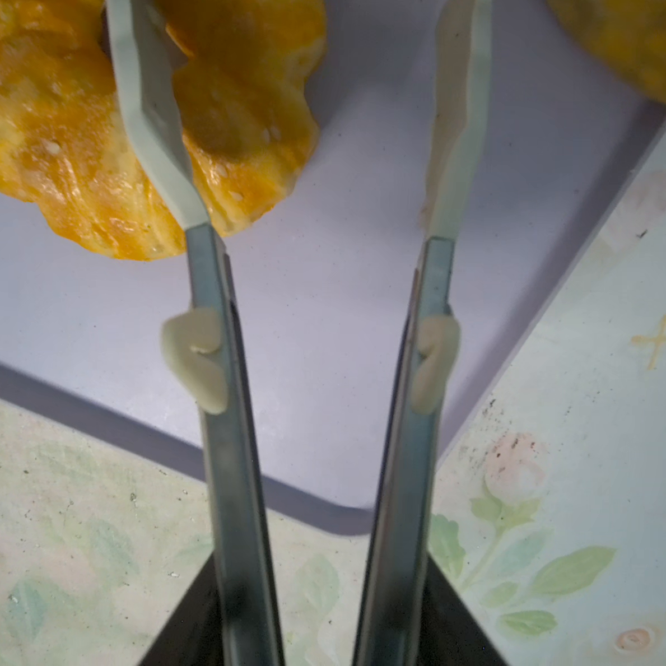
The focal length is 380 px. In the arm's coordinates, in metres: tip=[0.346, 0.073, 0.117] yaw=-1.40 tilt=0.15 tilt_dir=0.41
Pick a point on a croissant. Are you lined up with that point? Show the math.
Croissant: at (3, 57)
Going straight down, the gripper lands at: (316, 386)
Gap right in the picture ≈ -0.087 m
Gap up in the picture ≈ 0.115 m
Picture right, in the arm's axes = (cos(yaw), sin(yaw)) = (cos(-1.40), sin(-1.40)) = (0.170, -0.985)
Picture up, in the arm's axes = (-sin(yaw), cos(yaw)) = (0.985, 0.170)
Move = gap right * picture right + gap up * picture up = -0.087 * (0.170, -0.985) + 0.115 * (0.985, 0.170) = (0.098, 0.105) m
Goal = tip + move = (0.346, 0.073) + (0.098, 0.105) = (0.444, 0.178) m
Length of the move = sqrt(0.098^2 + 0.105^2) = 0.144 m
Lined up (within 0.02 m)? 0.144 >= 0.02, so no
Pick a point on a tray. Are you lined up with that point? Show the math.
Tray: at (33, 319)
Going straight down, the gripper lands at: (316, 386)
Gap right in the picture ≈ -0.135 m
Gap up in the picture ≈ 0.031 m
Picture right, in the arm's axes = (cos(yaw), sin(yaw)) = (cos(-1.40), sin(-1.40)) = (0.170, -0.985)
Picture up, in the arm's axes = (-sin(yaw), cos(yaw)) = (0.985, 0.170)
Move = gap right * picture right + gap up * picture up = -0.135 * (0.170, -0.985) + 0.031 * (0.985, 0.170) = (0.008, 0.138) m
Goal = tip + move = (0.346, 0.073) + (0.008, 0.138) = (0.354, 0.211) m
Length of the move = sqrt(0.008^2 + 0.138^2) = 0.138 m
Lined up (within 0.02 m)? 0.138 >= 0.02, so no
